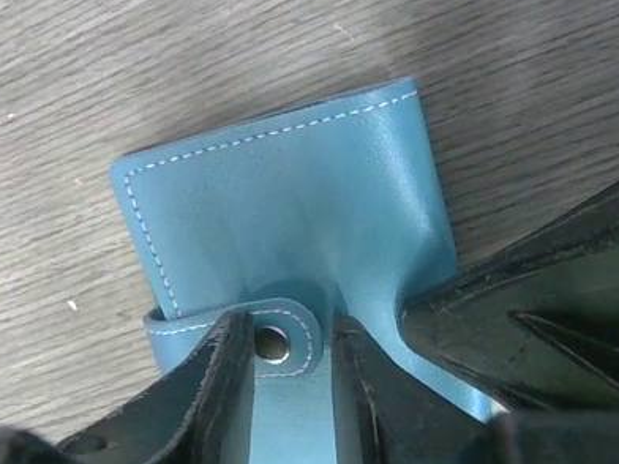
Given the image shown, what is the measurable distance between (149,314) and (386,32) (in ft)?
0.297

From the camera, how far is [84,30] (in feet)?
0.498

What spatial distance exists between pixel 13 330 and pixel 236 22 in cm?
10.9

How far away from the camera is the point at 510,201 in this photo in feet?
0.503

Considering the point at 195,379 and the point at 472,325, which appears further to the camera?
the point at 472,325

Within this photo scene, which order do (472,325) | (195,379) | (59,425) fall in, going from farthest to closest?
(59,425) → (472,325) → (195,379)

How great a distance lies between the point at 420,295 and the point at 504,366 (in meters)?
0.025

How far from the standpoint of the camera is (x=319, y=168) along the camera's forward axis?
137 millimetres

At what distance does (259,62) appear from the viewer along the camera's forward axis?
5.89 inches

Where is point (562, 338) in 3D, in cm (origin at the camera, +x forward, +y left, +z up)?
(11.0, -4.5, -1.9)

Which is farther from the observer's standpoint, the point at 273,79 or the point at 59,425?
the point at 59,425

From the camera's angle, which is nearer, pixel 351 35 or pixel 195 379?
pixel 195 379

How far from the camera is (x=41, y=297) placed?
17.4cm

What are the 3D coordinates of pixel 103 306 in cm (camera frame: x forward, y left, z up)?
(17.3, 5.8, -2.1)

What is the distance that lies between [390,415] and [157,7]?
4.42 inches

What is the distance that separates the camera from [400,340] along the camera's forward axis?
0.487 ft

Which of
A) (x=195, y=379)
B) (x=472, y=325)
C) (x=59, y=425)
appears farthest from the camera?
(x=59, y=425)

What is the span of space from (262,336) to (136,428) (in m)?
0.068

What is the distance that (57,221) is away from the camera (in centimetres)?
16.7

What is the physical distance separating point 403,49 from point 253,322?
72 millimetres

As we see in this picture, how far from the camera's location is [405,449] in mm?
66

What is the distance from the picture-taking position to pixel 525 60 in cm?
14.4

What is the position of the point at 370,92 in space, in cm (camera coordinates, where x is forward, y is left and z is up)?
(13.2, -1.3, 2.9)
